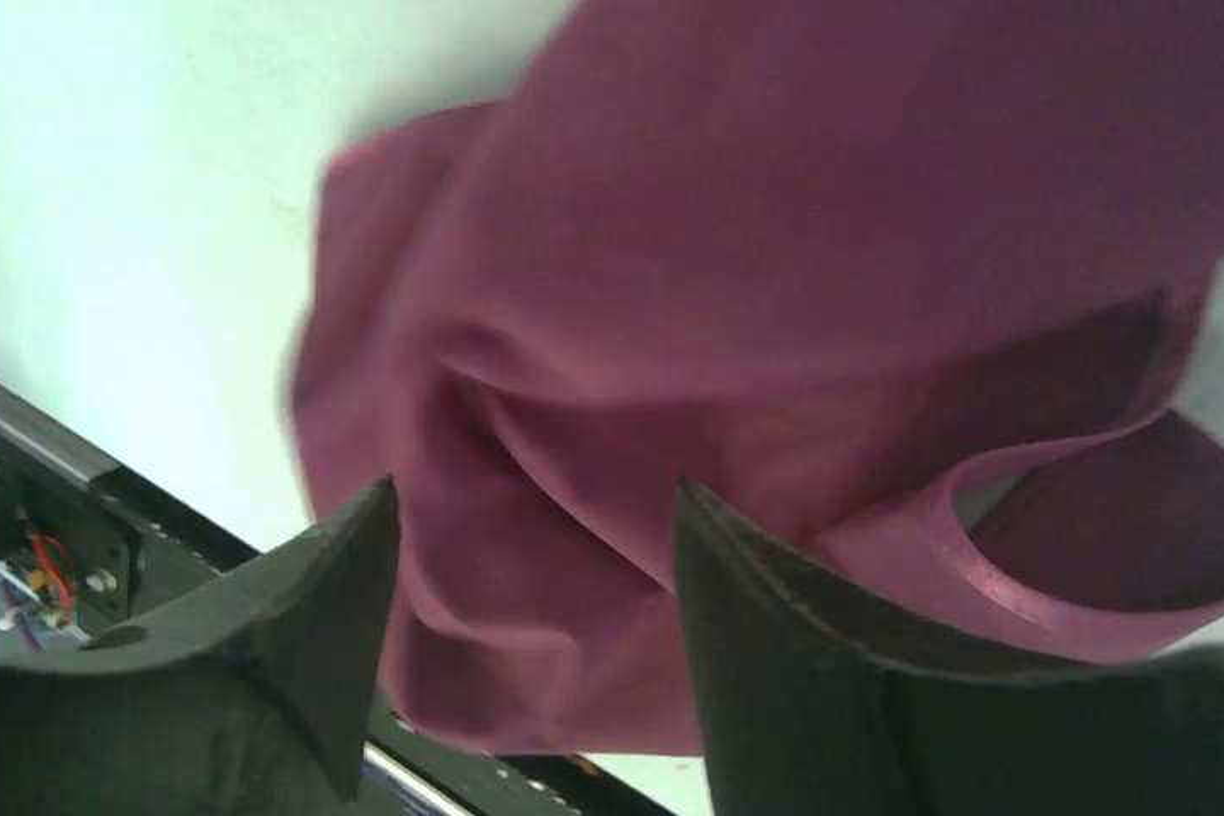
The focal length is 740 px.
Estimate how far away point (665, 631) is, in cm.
24.1
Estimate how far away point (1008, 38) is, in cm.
16.1
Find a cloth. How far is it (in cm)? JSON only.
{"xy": [798, 262], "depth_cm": 17.4}
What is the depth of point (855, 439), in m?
0.22
